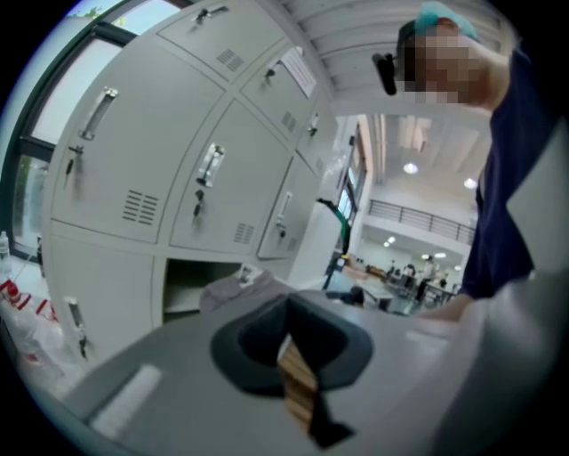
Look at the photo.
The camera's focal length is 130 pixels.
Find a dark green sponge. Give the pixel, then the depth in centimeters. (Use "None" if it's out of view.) None
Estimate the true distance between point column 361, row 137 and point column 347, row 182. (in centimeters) 197 centimeters
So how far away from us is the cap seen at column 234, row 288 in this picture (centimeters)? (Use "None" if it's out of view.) 25 centimeters
